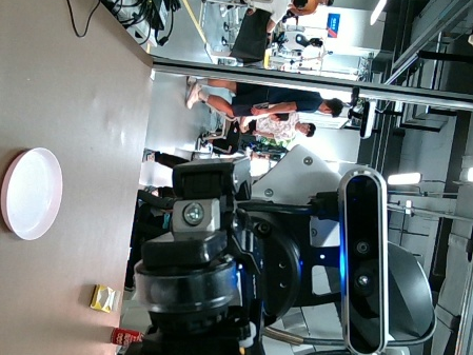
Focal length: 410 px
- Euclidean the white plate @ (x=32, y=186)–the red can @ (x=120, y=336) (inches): 33.9
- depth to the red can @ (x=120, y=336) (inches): 58.9
